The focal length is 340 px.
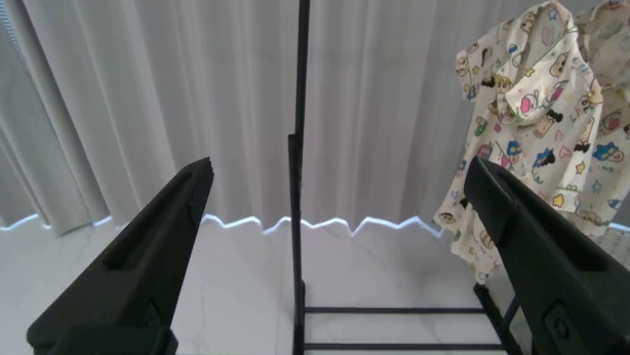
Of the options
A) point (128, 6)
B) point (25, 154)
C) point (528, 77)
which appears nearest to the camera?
point (528, 77)

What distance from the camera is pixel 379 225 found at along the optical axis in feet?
5.53

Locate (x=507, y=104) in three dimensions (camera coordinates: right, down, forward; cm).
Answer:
(41.5, -15.8, 70.9)

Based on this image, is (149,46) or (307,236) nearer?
(149,46)

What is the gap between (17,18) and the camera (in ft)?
3.76

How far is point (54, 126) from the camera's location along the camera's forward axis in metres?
1.34

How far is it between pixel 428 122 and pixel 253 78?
75.2 centimetres

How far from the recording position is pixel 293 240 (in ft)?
2.87

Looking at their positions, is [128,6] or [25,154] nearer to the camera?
[128,6]

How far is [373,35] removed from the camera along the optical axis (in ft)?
4.04

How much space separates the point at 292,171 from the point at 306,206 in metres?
0.89

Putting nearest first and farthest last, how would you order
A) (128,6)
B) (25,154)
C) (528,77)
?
(528,77) < (128,6) < (25,154)

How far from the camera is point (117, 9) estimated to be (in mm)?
1136

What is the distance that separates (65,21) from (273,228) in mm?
1160

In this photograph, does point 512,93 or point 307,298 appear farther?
point 307,298

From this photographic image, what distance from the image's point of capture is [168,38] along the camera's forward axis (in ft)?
3.95

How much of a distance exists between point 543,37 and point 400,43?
63.5 cm

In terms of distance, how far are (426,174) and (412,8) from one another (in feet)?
2.43

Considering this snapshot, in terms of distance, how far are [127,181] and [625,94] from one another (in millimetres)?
1718

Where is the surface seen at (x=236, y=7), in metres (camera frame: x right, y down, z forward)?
(-0.276, -0.602, 1.168)

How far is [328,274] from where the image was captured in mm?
1413

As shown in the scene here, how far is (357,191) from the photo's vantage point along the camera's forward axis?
159.2 centimetres

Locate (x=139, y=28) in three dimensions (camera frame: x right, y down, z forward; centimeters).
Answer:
(-62.3, -53.0, 116.5)
